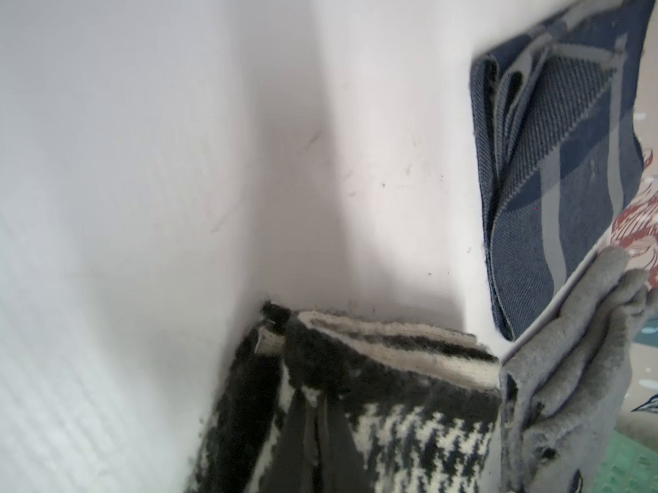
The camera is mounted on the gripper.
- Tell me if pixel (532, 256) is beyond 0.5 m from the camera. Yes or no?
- no
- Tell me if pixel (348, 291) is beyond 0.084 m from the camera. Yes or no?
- yes
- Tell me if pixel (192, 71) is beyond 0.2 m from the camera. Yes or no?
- no
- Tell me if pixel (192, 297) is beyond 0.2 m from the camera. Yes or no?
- no
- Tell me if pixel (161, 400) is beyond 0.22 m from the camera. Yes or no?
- no
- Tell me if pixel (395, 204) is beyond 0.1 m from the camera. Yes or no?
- yes
